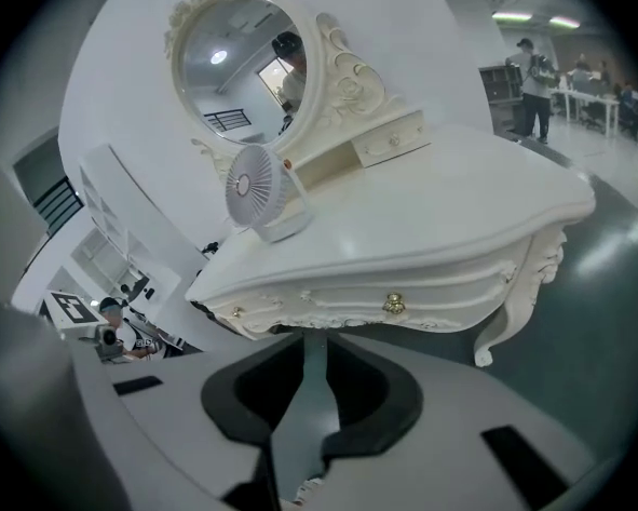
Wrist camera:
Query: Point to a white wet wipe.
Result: I don't see a white wet wipe.
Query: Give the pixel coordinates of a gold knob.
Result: (x=392, y=304)
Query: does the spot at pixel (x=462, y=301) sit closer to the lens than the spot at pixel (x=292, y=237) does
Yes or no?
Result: yes
